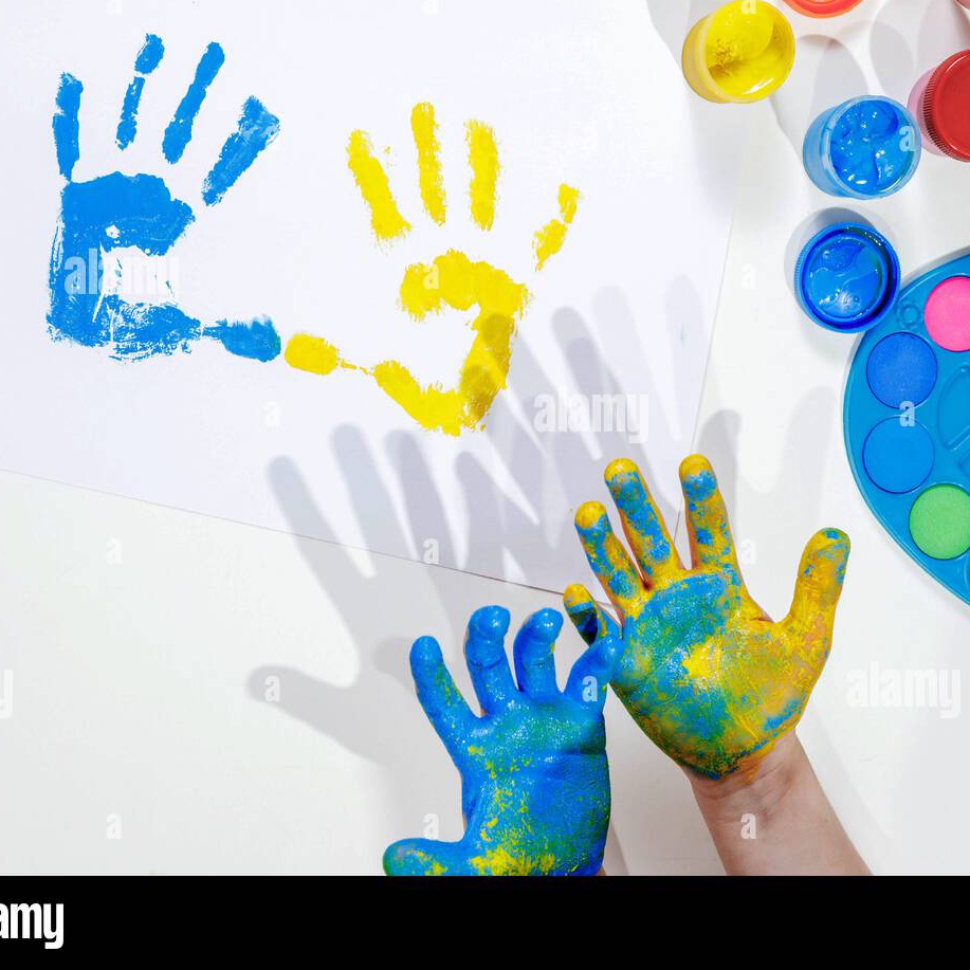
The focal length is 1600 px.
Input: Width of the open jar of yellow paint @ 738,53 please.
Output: 40 millimeters.
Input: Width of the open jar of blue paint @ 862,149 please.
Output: 42 millimeters.
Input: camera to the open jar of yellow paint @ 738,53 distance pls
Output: 548 millimeters.
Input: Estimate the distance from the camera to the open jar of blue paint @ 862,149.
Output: 556 millimeters.
